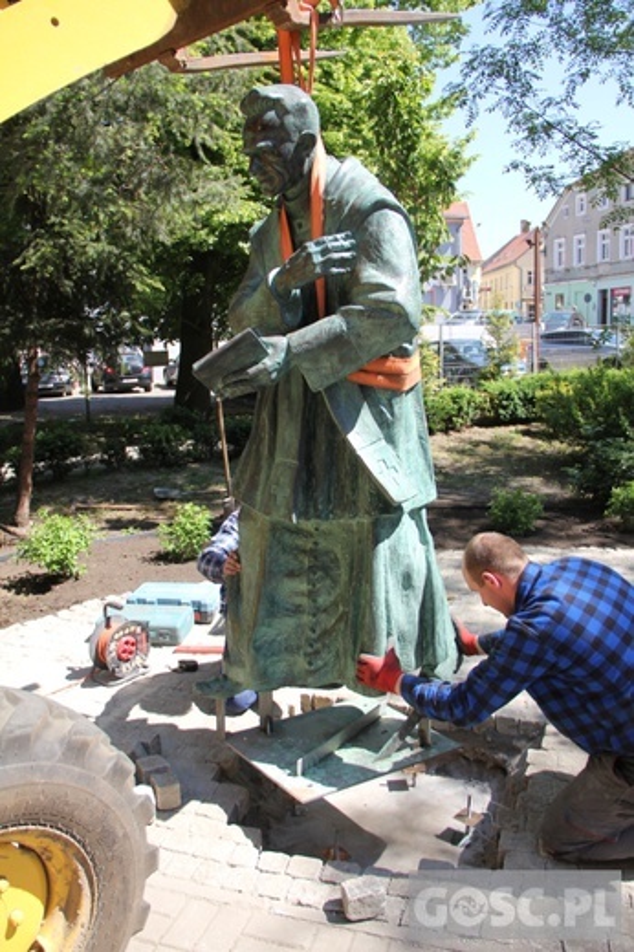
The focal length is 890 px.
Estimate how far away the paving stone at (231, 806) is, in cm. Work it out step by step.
Endpoints: (231, 783), (231, 824)
Actual span: about 16.1 cm
Apparent span = 824 - 783 = 41 px
Depth = focal length * actual span / apparent span = 890 * 16.1 / 41 = 349.5 cm
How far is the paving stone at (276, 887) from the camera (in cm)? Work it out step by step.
Endpoints: (256, 886), (290, 886)
Actual span: about 11.3 cm
Apparent span = 290 - 256 = 34 px
Depth = focal length * actual span / apparent span = 890 * 11.3 / 34 = 295.8 cm
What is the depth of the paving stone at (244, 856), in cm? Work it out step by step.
Endpoints: (230, 853), (259, 858)
Actual span: about 10.2 cm
Apparent span = sqrt((259 - 230)^2 + (858 - 853)^2) = 29 px
Depth = focal length * actual span / apparent span = 890 * 10.2 / 29 = 313.0 cm
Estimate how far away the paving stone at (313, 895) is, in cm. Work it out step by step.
Endpoints: (287, 890), (339, 900)
Actual span: about 17.6 cm
Apparent span = sqrt((339 - 287)^2 + (900 - 890)^2) = 53 px
Depth = focal length * actual span / apparent span = 890 * 17.6 / 53 = 295.5 cm
